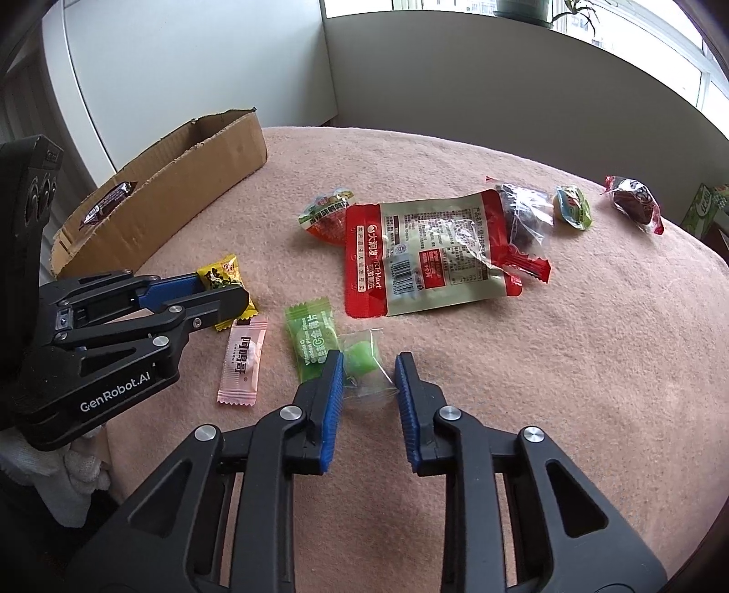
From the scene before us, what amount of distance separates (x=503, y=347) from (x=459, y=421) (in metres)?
0.071

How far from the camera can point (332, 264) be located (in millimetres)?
173

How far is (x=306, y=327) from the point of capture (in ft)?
0.455

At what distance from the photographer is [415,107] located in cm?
61.5

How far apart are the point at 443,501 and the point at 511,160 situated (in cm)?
28.7

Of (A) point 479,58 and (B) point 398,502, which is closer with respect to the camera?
(B) point 398,502

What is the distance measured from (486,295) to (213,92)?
21.32 inches

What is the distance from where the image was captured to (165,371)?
79mm

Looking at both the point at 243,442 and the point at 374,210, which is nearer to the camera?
the point at 243,442

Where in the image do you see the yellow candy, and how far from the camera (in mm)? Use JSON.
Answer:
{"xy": [223, 272], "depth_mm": 152}

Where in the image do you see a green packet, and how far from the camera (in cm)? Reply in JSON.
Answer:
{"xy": [310, 342], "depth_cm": 13.3}

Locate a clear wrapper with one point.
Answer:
[360,361]

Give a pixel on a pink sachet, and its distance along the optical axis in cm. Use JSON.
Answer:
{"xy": [244, 361], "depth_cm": 12.8}

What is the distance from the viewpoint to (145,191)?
0.548 feet

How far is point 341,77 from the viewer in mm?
619

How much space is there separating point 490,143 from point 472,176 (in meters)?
0.520

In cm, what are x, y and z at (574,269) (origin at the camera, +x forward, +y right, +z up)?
(15.1, 14.1, 1.2)

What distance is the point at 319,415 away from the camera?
0.076 metres

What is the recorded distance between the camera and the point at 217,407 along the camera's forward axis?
0.389ft

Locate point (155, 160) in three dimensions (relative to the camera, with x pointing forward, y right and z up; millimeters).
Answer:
(273, -288, 174)

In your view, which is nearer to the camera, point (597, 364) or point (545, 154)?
point (597, 364)
